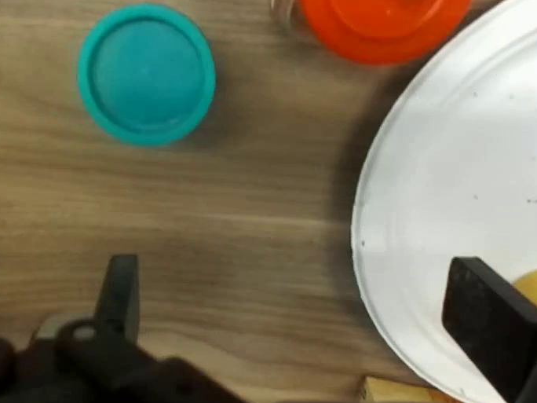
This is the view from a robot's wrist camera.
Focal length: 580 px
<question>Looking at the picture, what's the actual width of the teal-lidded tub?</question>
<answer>Maybe 0.05m.</answer>
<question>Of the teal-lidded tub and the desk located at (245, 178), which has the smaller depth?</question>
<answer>The teal-lidded tub is in front.</answer>
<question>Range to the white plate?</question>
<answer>That's 0.25m.</answer>
